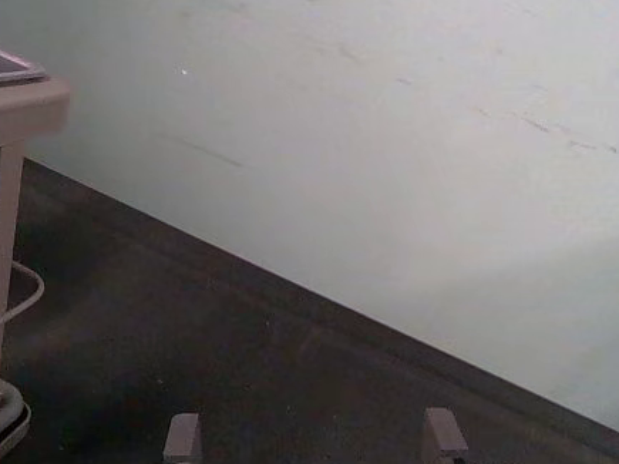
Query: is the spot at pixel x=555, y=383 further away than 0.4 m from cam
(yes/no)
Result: Yes
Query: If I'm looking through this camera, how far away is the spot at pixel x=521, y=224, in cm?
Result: The spot at pixel x=521, y=224 sits about 67.3 cm away.
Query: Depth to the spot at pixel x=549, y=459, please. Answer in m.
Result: Roughly 0.366 m from the viewpoint.
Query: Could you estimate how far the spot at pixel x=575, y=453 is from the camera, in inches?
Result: Around 14.8 in.
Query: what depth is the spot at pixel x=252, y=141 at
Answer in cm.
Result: Approximately 71.8 cm.
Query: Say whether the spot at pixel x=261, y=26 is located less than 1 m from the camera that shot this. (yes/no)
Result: Yes
